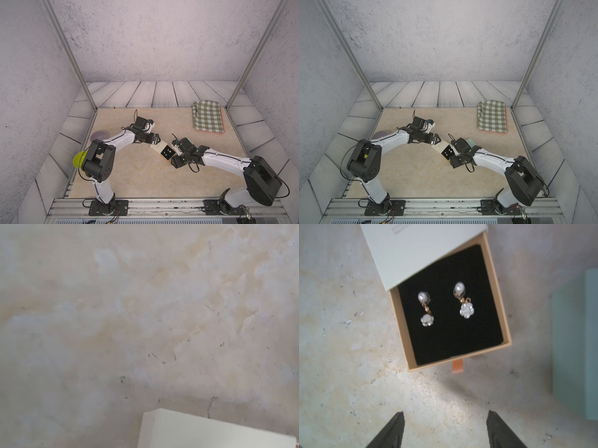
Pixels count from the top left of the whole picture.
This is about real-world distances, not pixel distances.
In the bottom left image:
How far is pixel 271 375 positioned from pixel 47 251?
0.17 m

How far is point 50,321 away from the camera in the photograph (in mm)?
166

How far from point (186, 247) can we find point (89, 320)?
0.09 metres

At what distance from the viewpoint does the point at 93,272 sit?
0.18 meters

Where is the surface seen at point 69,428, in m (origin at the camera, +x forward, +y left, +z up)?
(0.151, 0.043, -0.048)

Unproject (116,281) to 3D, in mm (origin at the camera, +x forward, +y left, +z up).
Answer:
(183, 18, 29)

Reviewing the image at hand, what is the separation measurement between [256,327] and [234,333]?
2.2 cm

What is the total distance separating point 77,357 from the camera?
0.16 metres

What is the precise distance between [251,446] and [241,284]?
12.0 cm

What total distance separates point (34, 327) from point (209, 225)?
0.14 metres

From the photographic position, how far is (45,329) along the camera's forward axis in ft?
0.54

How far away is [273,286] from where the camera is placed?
0.22 m

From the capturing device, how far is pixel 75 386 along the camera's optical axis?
158 mm

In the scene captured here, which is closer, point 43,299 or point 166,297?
point 43,299

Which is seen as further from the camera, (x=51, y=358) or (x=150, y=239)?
(x=150, y=239)

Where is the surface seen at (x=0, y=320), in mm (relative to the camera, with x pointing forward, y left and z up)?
(160, 75, 5)

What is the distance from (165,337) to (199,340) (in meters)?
0.02

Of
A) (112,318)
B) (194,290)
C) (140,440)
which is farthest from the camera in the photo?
(194,290)

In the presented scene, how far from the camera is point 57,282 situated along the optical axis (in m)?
0.17

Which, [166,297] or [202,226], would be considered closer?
[166,297]

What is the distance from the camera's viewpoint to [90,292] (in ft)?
0.58

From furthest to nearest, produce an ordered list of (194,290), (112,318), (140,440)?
(194,290) → (112,318) → (140,440)

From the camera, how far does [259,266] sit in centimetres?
21.8
